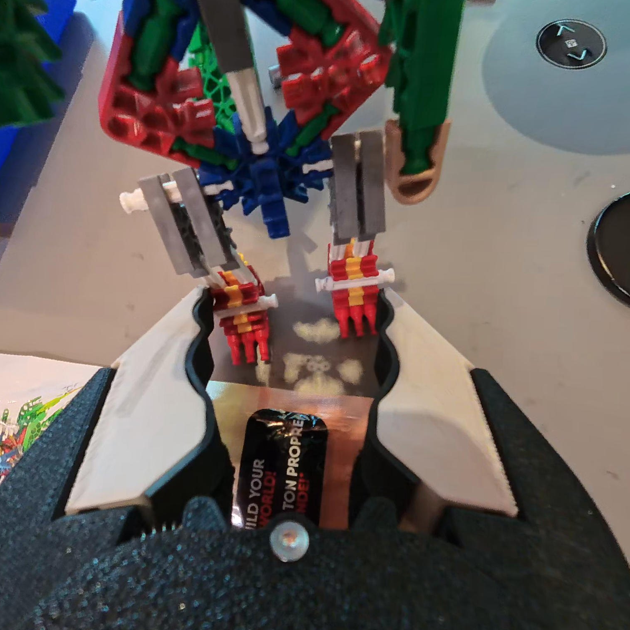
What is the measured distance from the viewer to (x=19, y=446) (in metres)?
0.14

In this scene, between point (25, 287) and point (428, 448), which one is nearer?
point (428, 448)

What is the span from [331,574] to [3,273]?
0.696 feet

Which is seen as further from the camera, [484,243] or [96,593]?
[484,243]

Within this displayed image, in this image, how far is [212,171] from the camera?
0.294 feet

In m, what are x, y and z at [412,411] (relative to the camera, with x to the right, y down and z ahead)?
(0.022, 0.023, 0.078)

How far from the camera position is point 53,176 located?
0.601 ft

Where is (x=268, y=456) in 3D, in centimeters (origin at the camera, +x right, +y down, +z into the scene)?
(-1.9, 5.7, 13.3)

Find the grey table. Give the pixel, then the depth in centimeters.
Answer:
(503,315), 15.4 centimeters

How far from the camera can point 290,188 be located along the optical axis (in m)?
0.10

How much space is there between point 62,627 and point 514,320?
0.17 m

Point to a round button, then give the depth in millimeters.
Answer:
(570, 44), 195 millimeters

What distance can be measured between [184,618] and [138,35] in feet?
0.29

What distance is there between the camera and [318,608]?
0.04 meters

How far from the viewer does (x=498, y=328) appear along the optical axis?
15.2 centimetres

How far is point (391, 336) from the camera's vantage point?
0.10m

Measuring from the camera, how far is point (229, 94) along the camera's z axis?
0.383 feet

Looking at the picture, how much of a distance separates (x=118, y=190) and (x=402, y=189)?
168 millimetres

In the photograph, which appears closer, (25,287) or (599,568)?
(599,568)
